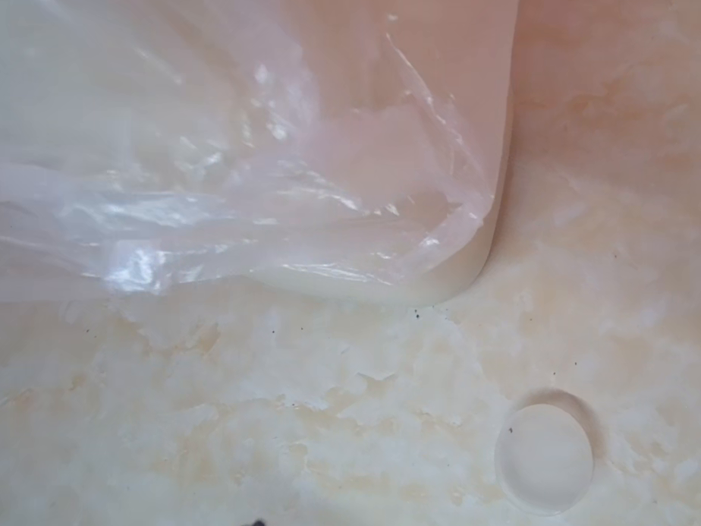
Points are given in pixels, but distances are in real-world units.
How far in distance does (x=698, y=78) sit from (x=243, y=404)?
0.372 meters

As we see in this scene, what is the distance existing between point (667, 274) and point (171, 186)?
0.860 feet

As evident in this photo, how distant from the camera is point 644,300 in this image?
270mm

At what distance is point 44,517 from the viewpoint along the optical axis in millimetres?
433

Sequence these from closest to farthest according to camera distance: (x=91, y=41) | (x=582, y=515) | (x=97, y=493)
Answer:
(x=91, y=41), (x=582, y=515), (x=97, y=493)

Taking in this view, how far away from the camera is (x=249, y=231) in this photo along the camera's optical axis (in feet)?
0.488

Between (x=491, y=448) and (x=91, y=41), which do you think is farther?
(x=491, y=448)

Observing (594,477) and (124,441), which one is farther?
(124,441)

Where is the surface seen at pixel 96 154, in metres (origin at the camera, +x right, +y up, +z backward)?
(-0.056, 0.024, -0.144)

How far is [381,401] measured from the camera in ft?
1.097

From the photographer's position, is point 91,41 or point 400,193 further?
point 400,193

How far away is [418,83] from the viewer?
144 millimetres

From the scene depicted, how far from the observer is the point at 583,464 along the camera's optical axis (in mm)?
261

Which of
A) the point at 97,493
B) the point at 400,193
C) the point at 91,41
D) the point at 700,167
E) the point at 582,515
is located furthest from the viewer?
the point at 97,493

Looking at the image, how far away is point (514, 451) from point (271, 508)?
160 mm

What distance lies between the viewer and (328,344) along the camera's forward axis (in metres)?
0.366

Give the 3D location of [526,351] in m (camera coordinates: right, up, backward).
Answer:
(0.108, -0.051, -0.296)

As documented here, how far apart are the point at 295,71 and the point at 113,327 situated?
385mm

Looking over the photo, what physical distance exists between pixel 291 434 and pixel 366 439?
53 millimetres

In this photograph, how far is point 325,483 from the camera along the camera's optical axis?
1.100ft

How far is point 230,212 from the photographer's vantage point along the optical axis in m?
0.137

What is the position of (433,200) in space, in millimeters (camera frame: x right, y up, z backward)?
(26, 17, -152)

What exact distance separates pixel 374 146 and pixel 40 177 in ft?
0.270
